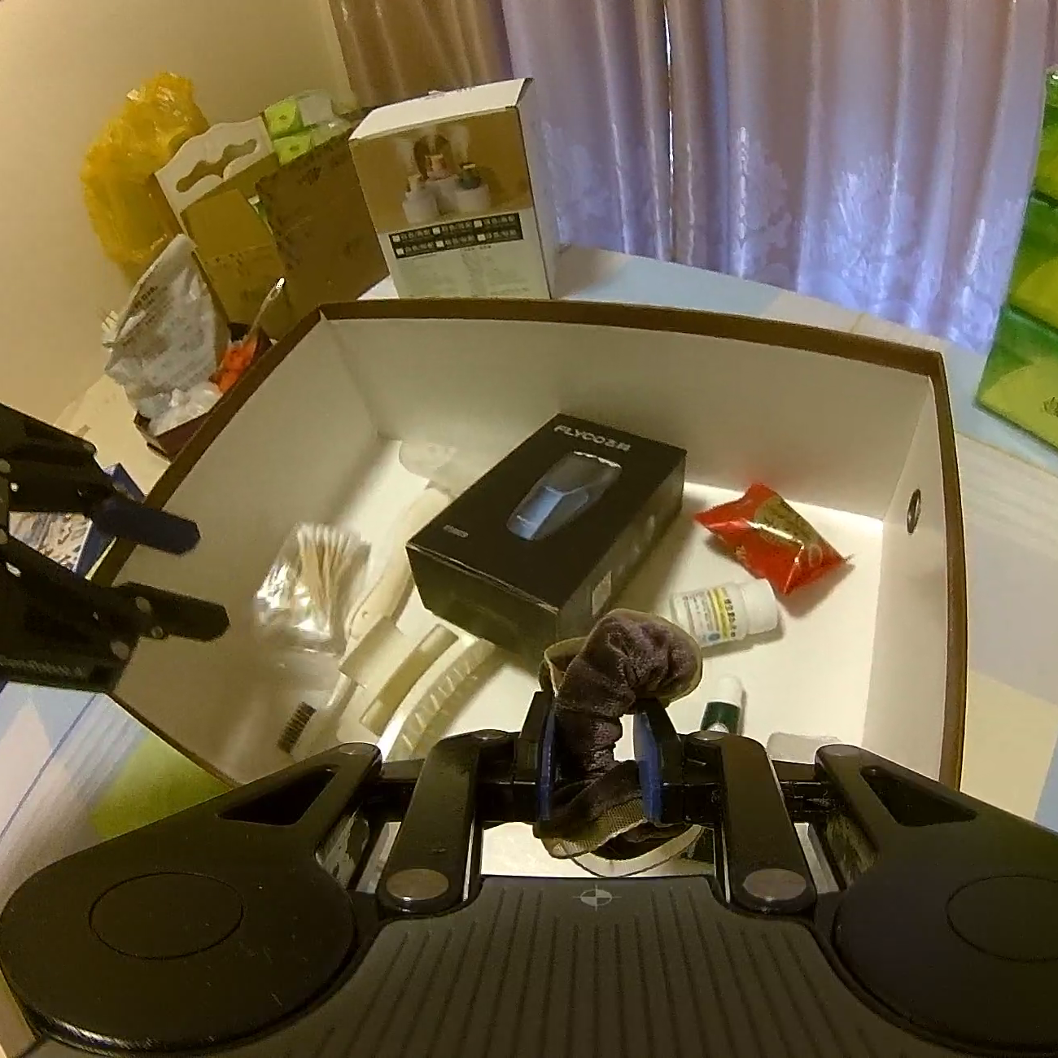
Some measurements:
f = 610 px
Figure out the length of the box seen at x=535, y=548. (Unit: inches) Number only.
5
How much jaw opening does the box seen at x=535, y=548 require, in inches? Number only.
3
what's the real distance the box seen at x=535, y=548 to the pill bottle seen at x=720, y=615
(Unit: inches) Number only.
3
